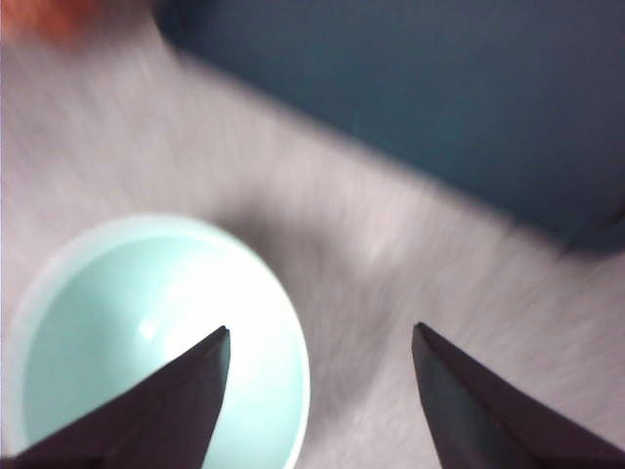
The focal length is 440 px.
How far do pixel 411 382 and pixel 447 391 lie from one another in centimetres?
11.6

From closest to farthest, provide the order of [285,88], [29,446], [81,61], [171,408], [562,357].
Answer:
[171,408] < [29,446] < [562,357] < [285,88] < [81,61]

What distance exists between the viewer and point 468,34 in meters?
0.22

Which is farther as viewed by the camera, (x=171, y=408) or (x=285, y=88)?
(x=285, y=88)

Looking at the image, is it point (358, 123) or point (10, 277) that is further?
point (10, 277)

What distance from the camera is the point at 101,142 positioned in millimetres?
246

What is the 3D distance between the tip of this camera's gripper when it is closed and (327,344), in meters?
0.09

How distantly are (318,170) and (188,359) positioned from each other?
5.60 inches

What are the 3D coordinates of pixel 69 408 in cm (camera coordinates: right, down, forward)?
(-10.7, 7.5, 19.0)

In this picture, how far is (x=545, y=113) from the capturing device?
8.18 inches

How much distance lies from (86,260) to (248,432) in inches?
3.97

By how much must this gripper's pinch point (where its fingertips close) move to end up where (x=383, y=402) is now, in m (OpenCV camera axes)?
(0.028, 0.049, 0.082)

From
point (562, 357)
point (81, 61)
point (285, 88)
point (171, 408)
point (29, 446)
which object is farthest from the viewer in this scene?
point (81, 61)

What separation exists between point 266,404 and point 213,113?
0.494ft

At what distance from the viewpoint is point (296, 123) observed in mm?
231

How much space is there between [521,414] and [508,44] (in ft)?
0.63

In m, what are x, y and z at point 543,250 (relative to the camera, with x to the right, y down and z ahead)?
(0.103, 0.008, 0.204)

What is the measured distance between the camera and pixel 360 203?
0.720 feet

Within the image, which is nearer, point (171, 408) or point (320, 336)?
point (171, 408)

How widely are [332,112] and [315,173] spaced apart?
0.03 metres

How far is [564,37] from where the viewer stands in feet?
0.69

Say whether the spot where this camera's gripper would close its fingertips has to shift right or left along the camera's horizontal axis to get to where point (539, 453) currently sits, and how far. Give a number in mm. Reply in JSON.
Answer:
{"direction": "right", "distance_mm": 32}

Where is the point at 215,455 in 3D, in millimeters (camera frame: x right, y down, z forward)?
(-47, 99, 196)

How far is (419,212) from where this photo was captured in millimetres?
215

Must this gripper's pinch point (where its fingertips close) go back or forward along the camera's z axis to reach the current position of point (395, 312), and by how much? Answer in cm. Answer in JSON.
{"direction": "forward", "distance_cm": 8.7}

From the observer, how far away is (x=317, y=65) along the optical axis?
0.23 metres

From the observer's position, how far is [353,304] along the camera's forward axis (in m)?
0.21
